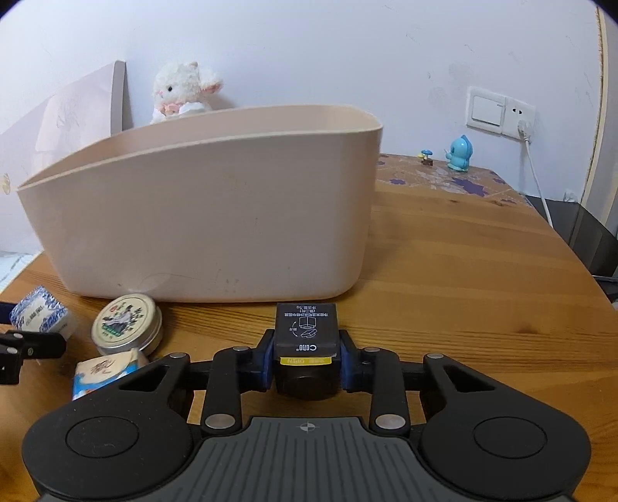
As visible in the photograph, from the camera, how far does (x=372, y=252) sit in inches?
10.11

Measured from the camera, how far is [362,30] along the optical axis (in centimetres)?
40.0

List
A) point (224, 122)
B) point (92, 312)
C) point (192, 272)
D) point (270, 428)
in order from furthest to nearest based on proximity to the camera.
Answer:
point (224, 122), point (92, 312), point (192, 272), point (270, 428)

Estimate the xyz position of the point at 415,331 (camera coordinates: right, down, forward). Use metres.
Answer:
(0.073, 0.040, 0.182)

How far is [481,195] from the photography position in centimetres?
38.3

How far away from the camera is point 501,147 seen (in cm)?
48.0

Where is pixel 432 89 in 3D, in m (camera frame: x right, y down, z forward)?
(0.248, -0.360, 0.449)

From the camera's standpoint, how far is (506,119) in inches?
17.20

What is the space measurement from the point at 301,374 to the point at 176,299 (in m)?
0.121

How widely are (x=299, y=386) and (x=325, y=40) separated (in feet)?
1.921

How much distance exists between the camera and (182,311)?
0.198 metres

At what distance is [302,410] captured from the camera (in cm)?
13.9

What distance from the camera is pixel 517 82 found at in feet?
1.252

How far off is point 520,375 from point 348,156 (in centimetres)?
17.3

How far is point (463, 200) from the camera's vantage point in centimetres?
36.3

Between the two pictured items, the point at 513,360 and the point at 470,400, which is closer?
the point at 470,400

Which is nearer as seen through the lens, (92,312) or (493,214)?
(92,312)

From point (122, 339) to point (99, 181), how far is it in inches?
3.76

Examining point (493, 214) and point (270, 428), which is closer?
point (270, 428)

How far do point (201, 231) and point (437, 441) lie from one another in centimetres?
14.7

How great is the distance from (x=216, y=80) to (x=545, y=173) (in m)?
0.745

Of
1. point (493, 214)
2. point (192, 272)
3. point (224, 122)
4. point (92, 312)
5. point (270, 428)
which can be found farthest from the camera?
point (493, 214)

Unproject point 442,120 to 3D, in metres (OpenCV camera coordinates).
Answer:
(0.277, -0.308, 0.482)
